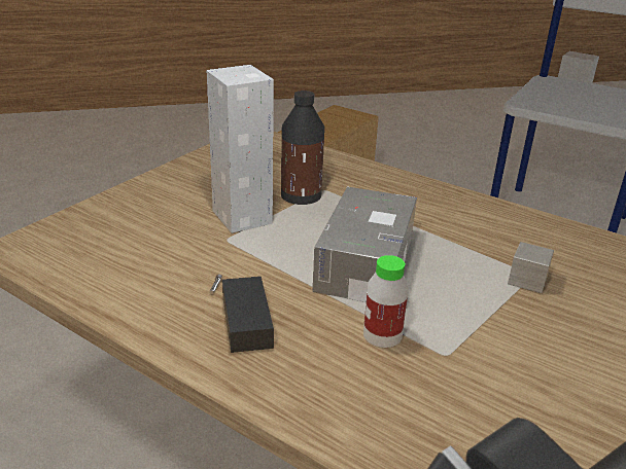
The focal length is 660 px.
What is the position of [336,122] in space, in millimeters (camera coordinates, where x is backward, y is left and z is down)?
(-2217, -78, -378)

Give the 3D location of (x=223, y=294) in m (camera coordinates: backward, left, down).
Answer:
(-0.780, 0.106, 0.072)

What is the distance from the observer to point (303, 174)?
39.37 inches

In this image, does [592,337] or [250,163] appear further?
[250,163]

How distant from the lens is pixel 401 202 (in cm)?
90.1

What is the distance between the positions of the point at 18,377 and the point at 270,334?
114.6cm

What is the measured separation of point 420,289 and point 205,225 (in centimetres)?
33.0

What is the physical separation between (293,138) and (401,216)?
8.48 inches

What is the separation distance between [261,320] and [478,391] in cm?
24.3

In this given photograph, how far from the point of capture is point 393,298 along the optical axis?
2.323 ft

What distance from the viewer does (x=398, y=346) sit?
747 millimetres

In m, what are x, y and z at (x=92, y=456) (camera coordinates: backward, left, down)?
(-1.415, 0.480, 0.482)

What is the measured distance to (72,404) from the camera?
154.0cm

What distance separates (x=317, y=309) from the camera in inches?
31.49

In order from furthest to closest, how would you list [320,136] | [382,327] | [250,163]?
[320,136]
[250,163]
[382,327]

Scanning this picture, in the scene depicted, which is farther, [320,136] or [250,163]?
[320,136]

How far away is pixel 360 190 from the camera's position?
0.926 metres

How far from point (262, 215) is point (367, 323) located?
28.3cm

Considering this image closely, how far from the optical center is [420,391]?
27.03 inches

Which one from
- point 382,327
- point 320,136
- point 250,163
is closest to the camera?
point 382,327

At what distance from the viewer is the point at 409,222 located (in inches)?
33.80

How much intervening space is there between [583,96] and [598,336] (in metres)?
1.633
